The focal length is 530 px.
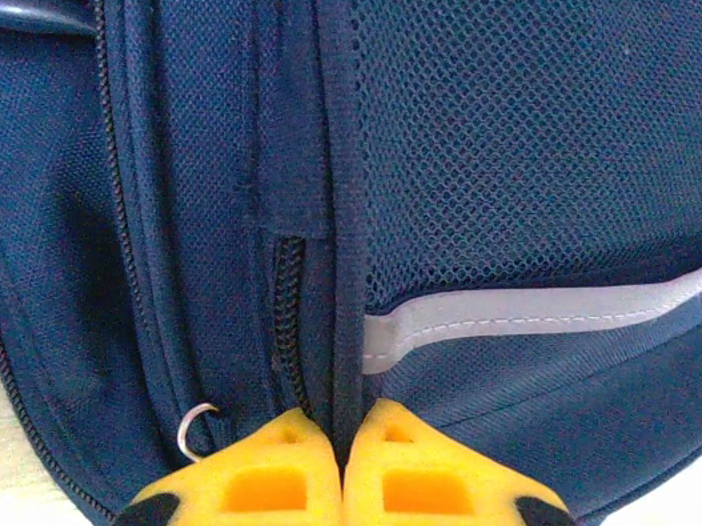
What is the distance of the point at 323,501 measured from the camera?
0.218 ft

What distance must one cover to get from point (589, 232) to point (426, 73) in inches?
2.35

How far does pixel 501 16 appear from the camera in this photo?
10.4 centimetres

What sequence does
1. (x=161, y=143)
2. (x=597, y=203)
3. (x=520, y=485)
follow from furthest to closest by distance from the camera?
1. (x=597, y=203)
2. (x=161, y=143)
3. (x=520, y=485)

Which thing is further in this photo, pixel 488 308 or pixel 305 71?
pixel 488 308

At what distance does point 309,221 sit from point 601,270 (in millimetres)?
86

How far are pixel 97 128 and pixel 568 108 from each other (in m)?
0.11

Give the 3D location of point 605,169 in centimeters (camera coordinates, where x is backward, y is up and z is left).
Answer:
(-12.8, 2.3, -6.2)

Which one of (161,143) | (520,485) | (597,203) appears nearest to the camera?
(520,485)

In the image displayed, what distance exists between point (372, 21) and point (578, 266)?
0.08 meters

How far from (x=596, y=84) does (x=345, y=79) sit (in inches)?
2.96

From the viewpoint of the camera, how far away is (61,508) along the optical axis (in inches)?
6.04

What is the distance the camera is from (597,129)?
0.12m

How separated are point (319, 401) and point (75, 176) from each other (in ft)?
0.26

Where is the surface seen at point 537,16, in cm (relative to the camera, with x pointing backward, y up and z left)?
(-10.9, 5.2, -3.9)

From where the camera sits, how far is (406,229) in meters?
0.10

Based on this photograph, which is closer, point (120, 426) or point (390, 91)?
point (390, 91)

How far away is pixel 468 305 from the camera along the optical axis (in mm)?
109

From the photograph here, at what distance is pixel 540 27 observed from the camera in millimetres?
110

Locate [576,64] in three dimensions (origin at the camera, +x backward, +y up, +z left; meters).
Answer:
(-0.117, 0.045, -0.051)

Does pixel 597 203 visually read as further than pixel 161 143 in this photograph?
Yes

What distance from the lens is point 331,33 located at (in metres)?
0.08

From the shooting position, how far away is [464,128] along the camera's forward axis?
10.2cm
